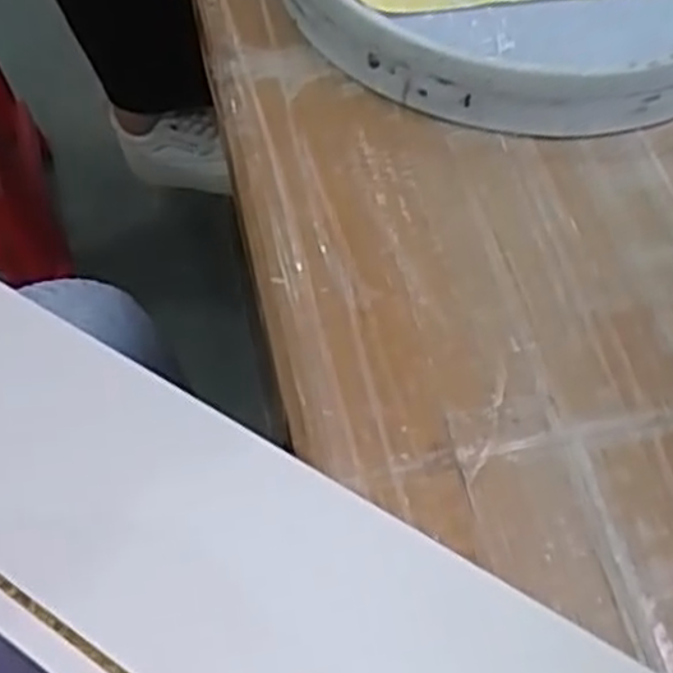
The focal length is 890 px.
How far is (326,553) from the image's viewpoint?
1.124 feet

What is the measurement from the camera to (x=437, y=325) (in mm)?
416

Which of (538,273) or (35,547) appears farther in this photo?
(538,273)

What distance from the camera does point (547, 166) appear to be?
47.5 cm

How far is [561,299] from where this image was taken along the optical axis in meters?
0.426

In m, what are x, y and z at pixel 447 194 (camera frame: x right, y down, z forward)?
(0.057, -0.072, 0.458)

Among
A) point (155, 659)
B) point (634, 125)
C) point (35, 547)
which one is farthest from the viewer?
point (634, 125)

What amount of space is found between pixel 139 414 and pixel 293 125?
0.191 metres

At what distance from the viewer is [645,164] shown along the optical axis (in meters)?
0.480

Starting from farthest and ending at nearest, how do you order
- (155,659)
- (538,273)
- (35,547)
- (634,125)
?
1. (634,125)
2. (538,273)
3. (35,547)
4. (155,659)

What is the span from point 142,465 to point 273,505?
0.062 metres

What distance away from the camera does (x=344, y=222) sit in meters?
0.445

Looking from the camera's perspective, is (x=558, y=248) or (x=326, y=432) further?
(x=558, y=248)

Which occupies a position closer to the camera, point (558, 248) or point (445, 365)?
point (445, 365)

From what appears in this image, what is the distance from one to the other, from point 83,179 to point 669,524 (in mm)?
1409

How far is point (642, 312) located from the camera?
42.1 cm

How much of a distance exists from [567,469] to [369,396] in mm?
90

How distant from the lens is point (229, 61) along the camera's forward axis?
1.694ft

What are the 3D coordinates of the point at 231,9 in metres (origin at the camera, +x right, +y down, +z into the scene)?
(-0.063, -0.196, 0.543)

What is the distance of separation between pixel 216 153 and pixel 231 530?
33.93 inches

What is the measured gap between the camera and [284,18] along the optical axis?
0.532 m

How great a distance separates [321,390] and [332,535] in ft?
0.240

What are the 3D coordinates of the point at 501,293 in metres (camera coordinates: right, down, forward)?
(0.078, -0.020, 0.424)
